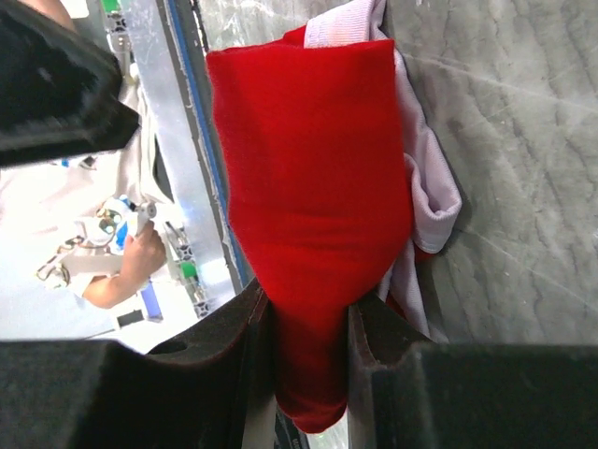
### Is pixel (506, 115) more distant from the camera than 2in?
yes

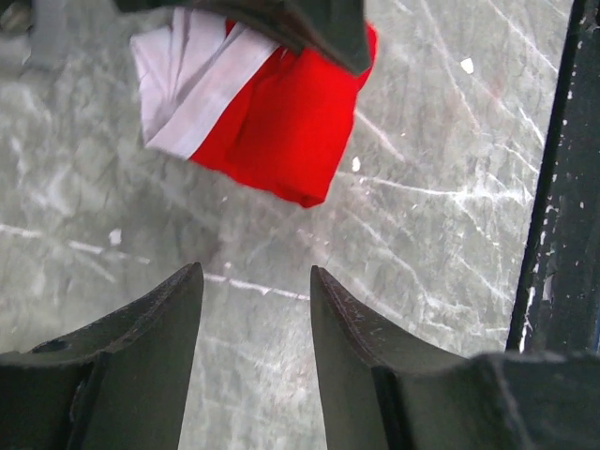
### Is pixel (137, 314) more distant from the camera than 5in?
no

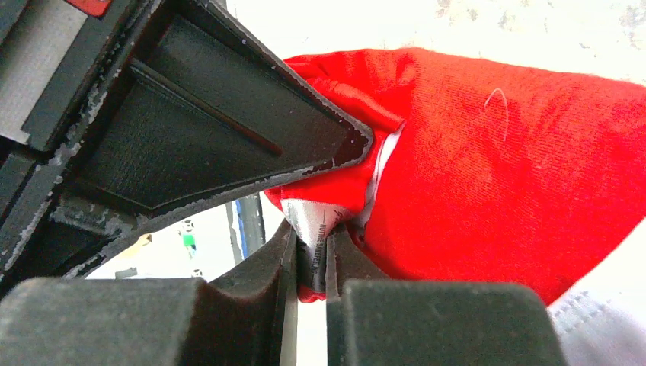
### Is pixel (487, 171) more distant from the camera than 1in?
yes

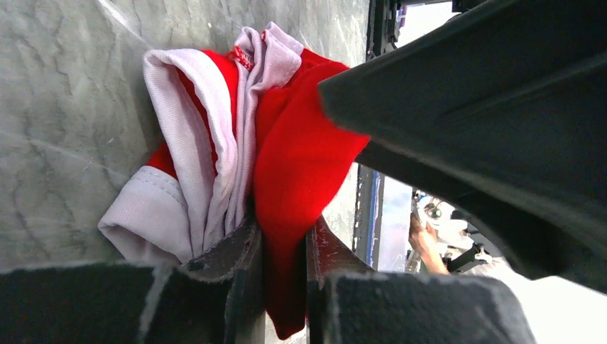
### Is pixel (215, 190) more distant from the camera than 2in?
yes

